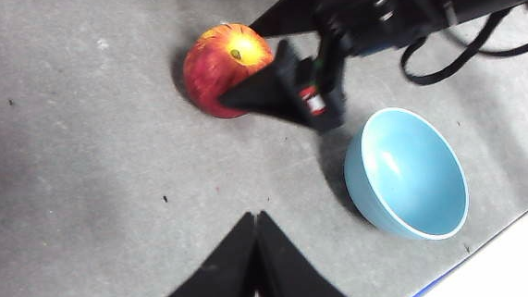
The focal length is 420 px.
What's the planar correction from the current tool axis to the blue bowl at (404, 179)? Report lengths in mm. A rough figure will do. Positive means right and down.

(149, 133)

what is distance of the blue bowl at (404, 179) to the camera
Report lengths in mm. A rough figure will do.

426

